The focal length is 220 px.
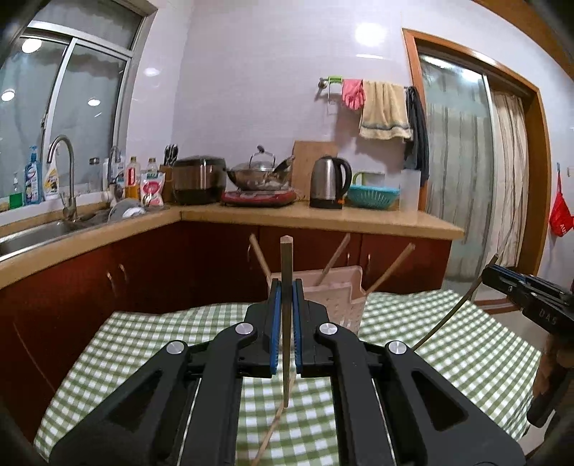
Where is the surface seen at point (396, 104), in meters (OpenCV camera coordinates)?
(0.606, -0.706, 0.968)

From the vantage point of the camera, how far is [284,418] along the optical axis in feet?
0.758

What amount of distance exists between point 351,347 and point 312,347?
0.044 feet

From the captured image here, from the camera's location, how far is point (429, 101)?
3.875ft

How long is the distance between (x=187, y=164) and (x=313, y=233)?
2.126ft

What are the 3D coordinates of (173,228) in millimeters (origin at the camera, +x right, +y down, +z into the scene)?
(-460, -14, 816)

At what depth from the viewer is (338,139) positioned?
1181 millimetres

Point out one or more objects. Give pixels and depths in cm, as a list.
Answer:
- counter (323,215): 77.8 cm
- pale perforated utensil basket (343,301): 36.5 cm
- chopstick (286,262): 10.8 cm

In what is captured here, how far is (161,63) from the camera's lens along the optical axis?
3.469ft

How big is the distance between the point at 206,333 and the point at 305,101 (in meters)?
1.282

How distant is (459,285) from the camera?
4.600 feet

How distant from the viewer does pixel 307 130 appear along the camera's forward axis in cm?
120.7

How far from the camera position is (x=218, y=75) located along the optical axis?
4.015 feet

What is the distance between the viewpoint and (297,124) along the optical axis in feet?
3.971

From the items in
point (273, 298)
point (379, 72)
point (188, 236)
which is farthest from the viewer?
point (379, 72)

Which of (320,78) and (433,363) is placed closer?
(433,363)

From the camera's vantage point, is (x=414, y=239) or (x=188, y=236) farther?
(x=188, y=236)

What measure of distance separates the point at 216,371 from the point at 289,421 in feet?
0.935
